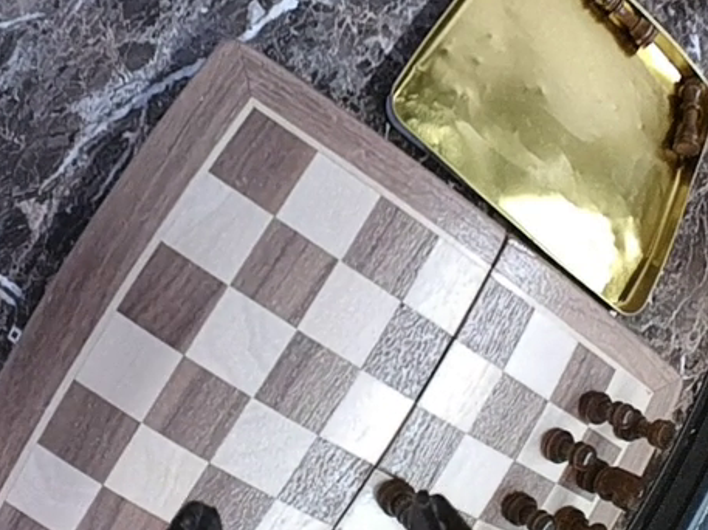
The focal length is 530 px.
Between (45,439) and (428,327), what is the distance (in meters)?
0.155

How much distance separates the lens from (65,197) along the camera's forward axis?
20.4 cm

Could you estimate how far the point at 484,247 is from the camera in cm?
22.0

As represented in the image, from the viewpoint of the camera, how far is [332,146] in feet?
0.663

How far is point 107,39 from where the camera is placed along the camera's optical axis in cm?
21.1

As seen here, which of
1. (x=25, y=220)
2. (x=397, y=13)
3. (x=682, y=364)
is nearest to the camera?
(x=25, y=220)

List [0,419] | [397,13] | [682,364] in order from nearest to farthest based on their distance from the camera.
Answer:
1. [0,419]
2. [397,13]
3. [682,364]

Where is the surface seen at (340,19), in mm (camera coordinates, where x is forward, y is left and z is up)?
(238, 5, 118)

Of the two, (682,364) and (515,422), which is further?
(682,364)

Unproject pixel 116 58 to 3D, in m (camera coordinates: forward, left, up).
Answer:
(0.212, 0.106, 0.094)

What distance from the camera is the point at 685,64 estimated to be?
28.2 centimetres

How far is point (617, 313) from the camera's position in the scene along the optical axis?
0.267 m

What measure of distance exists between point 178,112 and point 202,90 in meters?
0.012

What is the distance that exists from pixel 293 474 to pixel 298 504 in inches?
0.52

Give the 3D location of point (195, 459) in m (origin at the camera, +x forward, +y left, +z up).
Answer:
(0.185, 0.058, -0.074)

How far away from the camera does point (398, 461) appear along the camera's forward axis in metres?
0.206

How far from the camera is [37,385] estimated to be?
0.168 m

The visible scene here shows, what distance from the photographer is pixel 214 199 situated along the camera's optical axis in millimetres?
189

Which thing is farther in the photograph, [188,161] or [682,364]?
[682,364]

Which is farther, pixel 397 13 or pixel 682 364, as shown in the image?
pixel 682 364

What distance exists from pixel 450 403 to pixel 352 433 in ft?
0.139

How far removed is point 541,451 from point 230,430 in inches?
5.46

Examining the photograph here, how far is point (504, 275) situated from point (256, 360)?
10.8 centimetres
